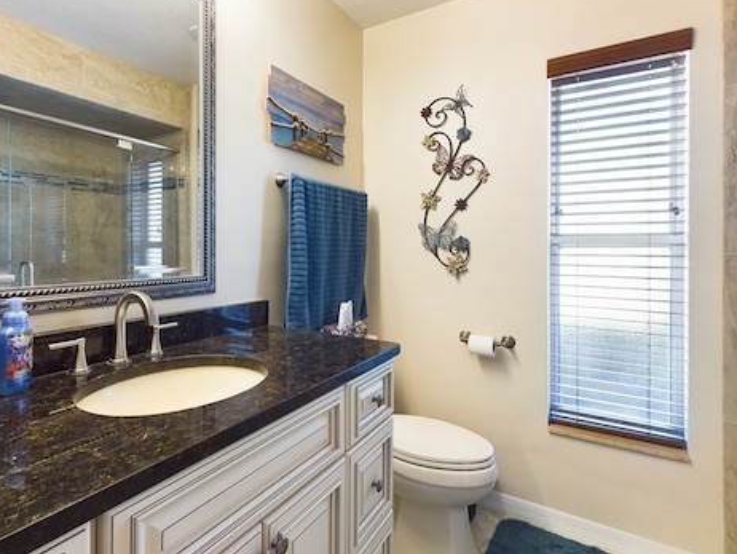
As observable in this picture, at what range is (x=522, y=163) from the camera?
186cm

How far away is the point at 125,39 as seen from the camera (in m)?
1.04

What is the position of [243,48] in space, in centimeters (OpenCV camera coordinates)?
(-45, -82, 141)

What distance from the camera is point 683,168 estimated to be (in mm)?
1673

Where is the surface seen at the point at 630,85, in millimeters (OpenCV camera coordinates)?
(1001, -752, 1723)

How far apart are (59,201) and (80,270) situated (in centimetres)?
17

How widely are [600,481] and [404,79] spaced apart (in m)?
1.95

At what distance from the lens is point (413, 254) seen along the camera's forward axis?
2.11 metres

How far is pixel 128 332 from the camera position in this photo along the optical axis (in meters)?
1.05

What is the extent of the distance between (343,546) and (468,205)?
1423 millimetres

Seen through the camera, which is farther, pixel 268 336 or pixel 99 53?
pixel 268 336

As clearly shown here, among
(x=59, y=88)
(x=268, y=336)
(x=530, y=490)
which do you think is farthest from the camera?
(x=530, y=490)

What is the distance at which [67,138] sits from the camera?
92 centimetres

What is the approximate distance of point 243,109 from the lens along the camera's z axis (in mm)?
1422

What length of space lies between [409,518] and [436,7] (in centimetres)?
223

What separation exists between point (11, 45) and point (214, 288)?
2.67 feet

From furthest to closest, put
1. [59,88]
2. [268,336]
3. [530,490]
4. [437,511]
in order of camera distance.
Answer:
[530,490], [437,511], [268,336], [59,88]

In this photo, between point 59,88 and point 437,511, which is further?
point 437,511

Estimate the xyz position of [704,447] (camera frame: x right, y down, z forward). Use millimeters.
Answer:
(1172, 593, 1711)

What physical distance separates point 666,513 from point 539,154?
1436 millimetres

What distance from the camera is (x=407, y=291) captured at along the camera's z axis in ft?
6.99

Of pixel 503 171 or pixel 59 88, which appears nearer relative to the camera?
pixel 59 88

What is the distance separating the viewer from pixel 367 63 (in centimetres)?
217
